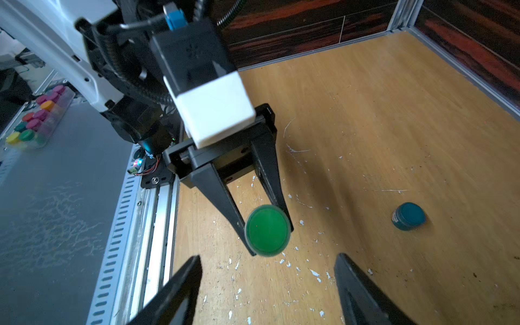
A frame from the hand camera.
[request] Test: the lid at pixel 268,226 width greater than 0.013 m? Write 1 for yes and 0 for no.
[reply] 1
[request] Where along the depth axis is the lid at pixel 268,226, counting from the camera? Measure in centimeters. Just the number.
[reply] 12.6
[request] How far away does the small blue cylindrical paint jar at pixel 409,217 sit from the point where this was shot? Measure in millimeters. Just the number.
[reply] 269
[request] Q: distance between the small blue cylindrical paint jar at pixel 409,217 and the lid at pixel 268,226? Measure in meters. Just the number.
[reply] 0.258
